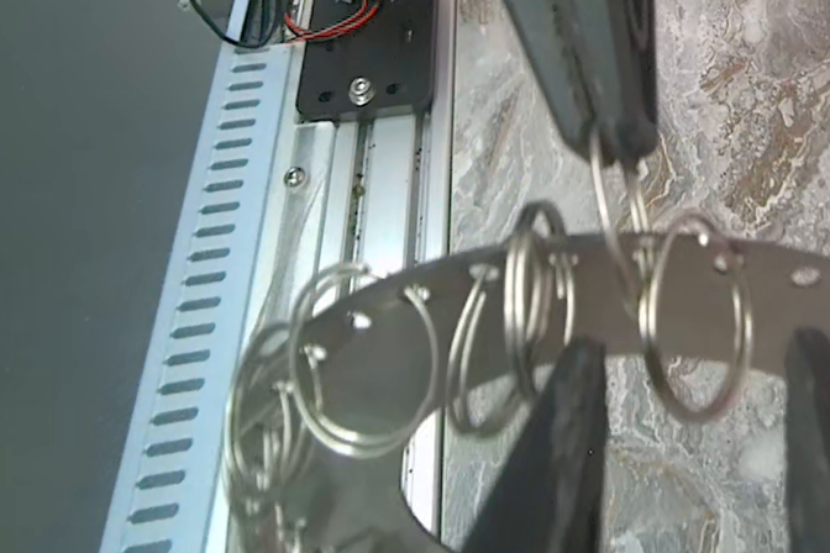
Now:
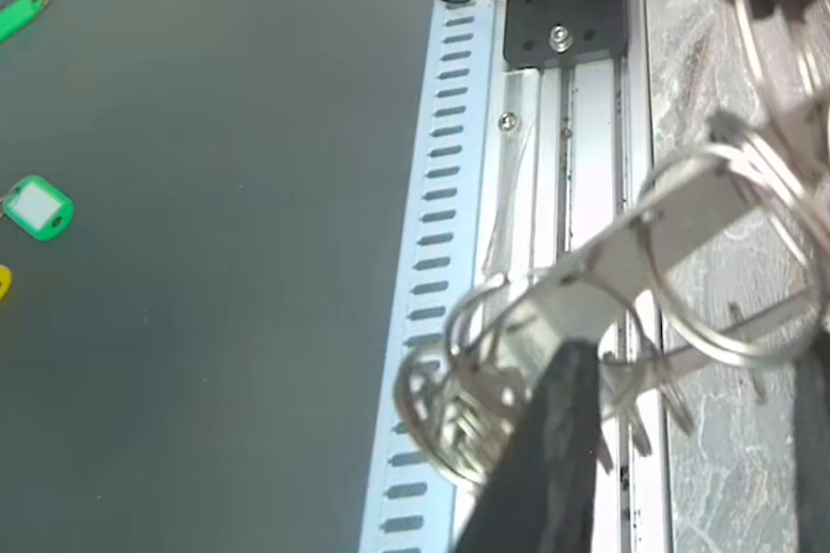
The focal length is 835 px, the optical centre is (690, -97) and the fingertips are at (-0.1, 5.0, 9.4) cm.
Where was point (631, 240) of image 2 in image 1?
[424, 314]
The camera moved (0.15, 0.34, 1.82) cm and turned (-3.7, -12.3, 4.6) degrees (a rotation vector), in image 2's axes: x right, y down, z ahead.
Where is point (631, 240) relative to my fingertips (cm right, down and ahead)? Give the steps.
Match in image 1: (424, 314)
Lens distortion: small, but non-square pixels can throw off triangulation
Depth ≈ 9.8 cm
Right of the camera ≈ -0.7 cm
Down from the camera ≈ 3.7 cm
Offset = (right, down, depth) − fingertips = (-0.7, 3.7, 9.8) − (-0.1, 5.0, 9.4) = (-0.6, -1.3, 0.4) cm
Between the fingers? maybe
